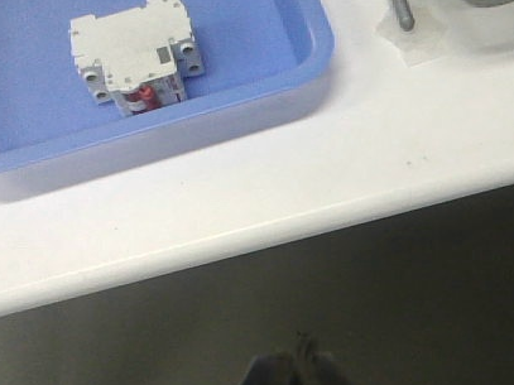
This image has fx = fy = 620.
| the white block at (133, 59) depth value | 38 centimeters |
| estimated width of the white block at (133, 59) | 7 centimeters |
